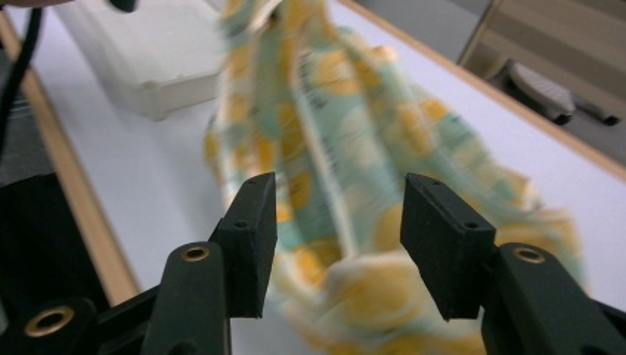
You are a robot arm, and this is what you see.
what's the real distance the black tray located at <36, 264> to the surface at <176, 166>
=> not in frame
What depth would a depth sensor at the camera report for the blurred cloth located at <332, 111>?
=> 21.4cm
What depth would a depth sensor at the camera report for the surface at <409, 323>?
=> 14.2cm
